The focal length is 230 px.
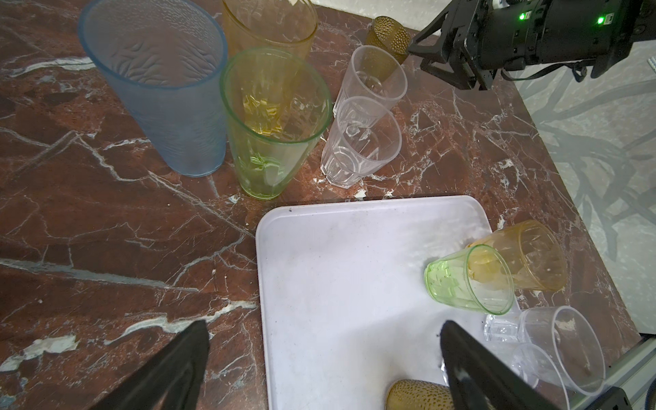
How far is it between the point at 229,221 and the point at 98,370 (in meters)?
0.155

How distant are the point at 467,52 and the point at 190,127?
0.971 feet

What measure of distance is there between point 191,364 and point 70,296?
21.4cm

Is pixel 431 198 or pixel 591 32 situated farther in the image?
pixel 431 198

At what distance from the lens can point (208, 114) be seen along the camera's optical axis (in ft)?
0.599

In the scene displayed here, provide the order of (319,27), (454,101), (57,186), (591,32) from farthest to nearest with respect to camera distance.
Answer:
(454,101), (319,27), (57,186), (591,32)

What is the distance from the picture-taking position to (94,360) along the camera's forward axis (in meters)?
0.193

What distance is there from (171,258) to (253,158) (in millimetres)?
141

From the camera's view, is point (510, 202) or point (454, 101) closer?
point (510, 202)

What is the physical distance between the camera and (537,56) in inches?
9.24

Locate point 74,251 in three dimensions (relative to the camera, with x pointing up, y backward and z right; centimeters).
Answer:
(-4.1, -21.1, -23.1)

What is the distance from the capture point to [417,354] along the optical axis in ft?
0.944

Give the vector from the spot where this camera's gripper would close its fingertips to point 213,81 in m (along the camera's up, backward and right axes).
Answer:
(0.130, -0.064, -0.078)

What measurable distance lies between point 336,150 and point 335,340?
20.3 centimetres

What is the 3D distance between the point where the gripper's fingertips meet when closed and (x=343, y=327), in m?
0.194

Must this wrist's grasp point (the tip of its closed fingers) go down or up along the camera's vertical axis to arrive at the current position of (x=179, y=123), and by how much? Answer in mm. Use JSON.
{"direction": "up", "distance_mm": 108}

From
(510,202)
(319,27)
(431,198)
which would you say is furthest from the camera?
(510,202)

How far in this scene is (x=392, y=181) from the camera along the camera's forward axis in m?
0.369

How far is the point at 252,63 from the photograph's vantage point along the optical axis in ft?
0.600

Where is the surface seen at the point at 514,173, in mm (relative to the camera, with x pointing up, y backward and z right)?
(62, -492, 404)

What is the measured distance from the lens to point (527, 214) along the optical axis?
0.464 metres

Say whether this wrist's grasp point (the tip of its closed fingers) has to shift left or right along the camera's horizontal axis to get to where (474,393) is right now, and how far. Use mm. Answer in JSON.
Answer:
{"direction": "right", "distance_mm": 51}

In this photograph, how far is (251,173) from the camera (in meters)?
0.217

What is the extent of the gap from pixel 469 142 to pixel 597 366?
36.0cm

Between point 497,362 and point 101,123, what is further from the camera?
point 101,123

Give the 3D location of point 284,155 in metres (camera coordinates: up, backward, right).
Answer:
(0.035, -0.176, -0.032)

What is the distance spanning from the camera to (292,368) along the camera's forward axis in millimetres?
238
